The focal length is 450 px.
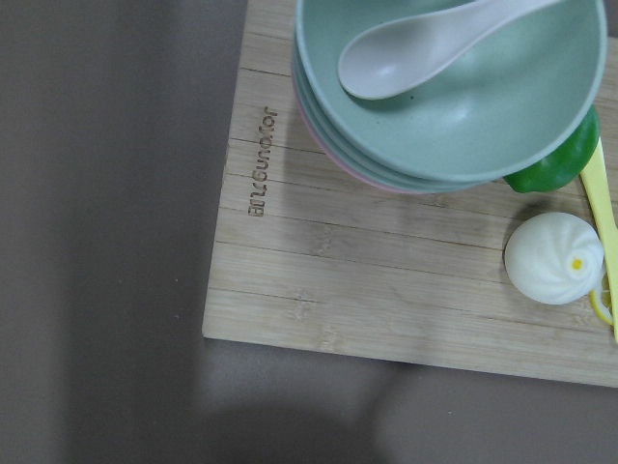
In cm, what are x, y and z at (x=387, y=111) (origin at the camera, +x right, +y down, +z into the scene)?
(4.0, -6.2, 23.3)

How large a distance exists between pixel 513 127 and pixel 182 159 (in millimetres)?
204

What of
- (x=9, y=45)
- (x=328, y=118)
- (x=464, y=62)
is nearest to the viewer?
(x=328, y=118)

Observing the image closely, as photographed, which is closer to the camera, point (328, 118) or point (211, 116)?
point (328, 118)

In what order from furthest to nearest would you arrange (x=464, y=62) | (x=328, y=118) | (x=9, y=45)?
1. (x=9, y=45)
2. (x=464, y=62)
3. (x=328, y=118)

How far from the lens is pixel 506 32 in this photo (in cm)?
22.7

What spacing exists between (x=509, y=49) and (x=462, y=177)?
9.4 centimetres

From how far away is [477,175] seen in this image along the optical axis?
0.18 meters

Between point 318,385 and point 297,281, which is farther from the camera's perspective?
point 318,385

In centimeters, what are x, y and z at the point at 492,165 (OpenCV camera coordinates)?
(8.0, -2.8, 19.5)

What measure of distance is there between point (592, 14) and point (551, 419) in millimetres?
279

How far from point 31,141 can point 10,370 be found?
15.6 centimetres

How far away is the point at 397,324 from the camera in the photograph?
0.30m

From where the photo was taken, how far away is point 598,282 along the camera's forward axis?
12.12 inches

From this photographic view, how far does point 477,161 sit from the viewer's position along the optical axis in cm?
20.6

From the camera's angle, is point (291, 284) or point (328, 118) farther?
point (291, 284)

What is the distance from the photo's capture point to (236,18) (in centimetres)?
30.0

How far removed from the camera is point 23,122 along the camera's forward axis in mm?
295

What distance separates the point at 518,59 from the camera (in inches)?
8.88

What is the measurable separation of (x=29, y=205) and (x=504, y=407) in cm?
36.4

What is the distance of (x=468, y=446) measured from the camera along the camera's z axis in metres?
0.33

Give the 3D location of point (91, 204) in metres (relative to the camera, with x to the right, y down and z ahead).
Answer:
(-0.148, -0.018, 0.301)

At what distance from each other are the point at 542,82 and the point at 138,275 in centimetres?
26.7
